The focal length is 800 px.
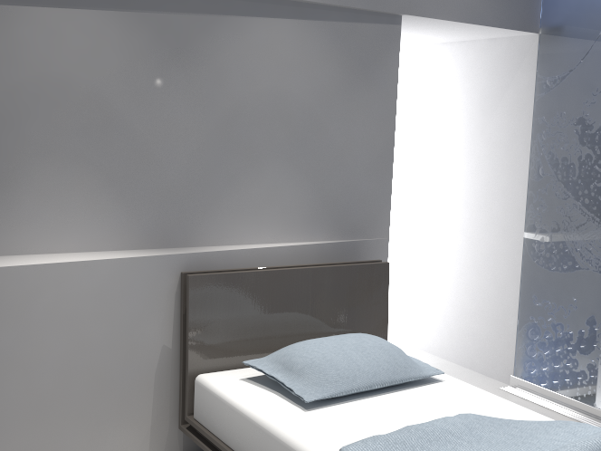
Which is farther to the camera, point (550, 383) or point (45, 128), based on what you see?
point (550, 383)

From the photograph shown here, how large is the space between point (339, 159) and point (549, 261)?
4.54ft

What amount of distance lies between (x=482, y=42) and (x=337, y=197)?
162cm

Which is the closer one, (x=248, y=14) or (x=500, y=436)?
(x=500, y=436)

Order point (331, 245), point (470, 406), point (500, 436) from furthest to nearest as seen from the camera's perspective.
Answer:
point (331, 245) → point (470, 406) → point (500, 436)

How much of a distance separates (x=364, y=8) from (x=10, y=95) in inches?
65.6

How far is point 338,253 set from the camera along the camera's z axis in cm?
385

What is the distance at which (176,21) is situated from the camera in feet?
10.9

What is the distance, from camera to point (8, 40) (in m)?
2.97

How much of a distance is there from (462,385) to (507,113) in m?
1.94

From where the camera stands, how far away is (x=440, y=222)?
5.15 meters

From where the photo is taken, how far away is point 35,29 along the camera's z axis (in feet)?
9.90

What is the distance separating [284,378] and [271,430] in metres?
0.35

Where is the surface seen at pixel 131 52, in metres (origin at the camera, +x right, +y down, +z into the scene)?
(-0.68, -0.70, 3.23)

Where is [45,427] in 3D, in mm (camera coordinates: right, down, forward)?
(-965, 763, 3035)

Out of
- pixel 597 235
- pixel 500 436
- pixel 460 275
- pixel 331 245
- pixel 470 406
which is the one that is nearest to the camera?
pixel 500 436

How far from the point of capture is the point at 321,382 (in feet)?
9.85

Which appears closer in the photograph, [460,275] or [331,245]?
[331,245]

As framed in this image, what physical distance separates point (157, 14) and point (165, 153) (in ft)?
1.88

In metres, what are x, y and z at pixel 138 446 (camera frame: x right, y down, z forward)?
(-0.66, 0.91, 3.30)

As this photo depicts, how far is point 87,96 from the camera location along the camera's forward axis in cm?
316

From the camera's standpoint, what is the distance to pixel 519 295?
4.61 meters

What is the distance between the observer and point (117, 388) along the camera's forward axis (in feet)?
10.5
